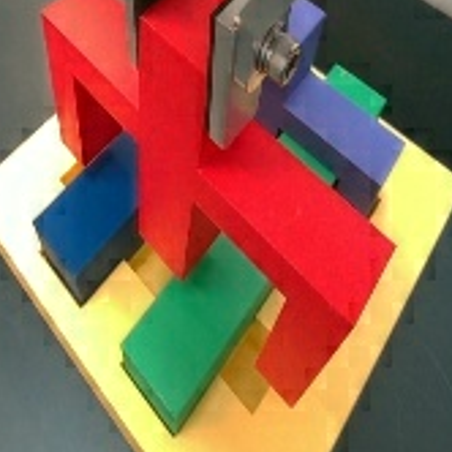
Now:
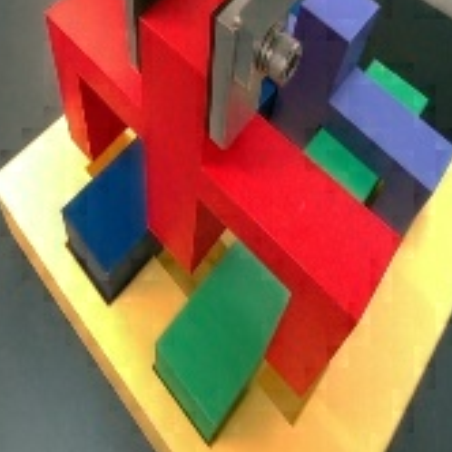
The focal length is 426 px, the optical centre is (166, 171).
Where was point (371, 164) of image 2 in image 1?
[328, 165]
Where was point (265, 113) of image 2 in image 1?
hidden
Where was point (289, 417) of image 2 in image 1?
[250, 406]
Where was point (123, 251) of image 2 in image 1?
[91, 256]
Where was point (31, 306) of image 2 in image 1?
[13, 312]
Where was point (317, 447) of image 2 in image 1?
[275, 433]
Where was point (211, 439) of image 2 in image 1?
[176, 432]
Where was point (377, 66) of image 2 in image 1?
[337, 69]
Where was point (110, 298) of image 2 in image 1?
[82, 300]
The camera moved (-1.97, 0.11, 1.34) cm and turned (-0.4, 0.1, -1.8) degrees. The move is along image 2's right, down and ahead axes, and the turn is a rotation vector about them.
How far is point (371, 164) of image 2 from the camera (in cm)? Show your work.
Match in image 1: (328, 165)
Lens distortion: small
Corrected for the turn = (328, 165) rotated by (0.4, -0.1, 1.8) degrees = (327, 167)
Parallax in x = 327 - 371 = -44 px
Pixels from centre = 327 - 166 = 161 px
Depth = (focal length × move right - pixels from centre × move ahead) / parallax = (426 × (-1.97) - 161 × 1.34) / (-44) = (-839.22 - 215.74) / (-44) = -1054.96 / (-44) = 24.0 cm
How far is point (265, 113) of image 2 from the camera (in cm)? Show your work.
Match in image 1: hidden, so can't triangulate
Depth ≈ 27.0 cm
